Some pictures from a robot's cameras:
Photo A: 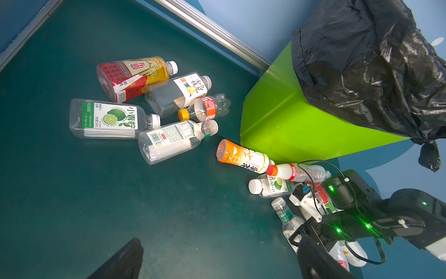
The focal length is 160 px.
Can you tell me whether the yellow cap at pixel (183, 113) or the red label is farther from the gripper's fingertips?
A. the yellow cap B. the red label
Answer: B. the red label
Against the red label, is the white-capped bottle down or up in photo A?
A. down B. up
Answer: B. up
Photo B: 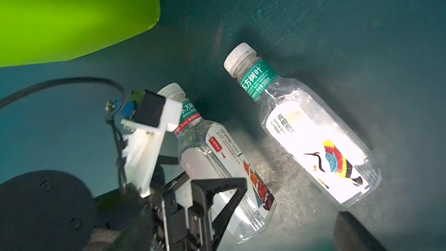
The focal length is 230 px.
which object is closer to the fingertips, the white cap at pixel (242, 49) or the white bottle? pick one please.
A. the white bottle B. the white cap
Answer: A. the white bottle
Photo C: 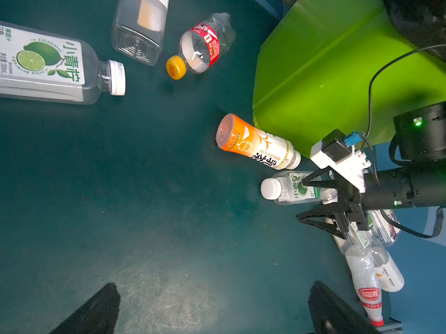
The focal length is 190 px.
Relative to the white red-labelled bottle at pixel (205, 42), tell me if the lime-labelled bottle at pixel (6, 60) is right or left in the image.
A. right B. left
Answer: B. left
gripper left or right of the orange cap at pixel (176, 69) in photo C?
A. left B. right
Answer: B. right
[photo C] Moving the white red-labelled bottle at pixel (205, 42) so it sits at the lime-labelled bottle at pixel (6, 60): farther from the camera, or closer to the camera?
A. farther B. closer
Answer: B. closer
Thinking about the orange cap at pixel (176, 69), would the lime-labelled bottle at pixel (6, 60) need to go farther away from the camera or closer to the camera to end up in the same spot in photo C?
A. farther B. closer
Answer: A. farther
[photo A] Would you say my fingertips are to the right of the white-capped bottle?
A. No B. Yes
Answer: B. Yes
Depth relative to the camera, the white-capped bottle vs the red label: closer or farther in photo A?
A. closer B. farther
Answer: A. closer
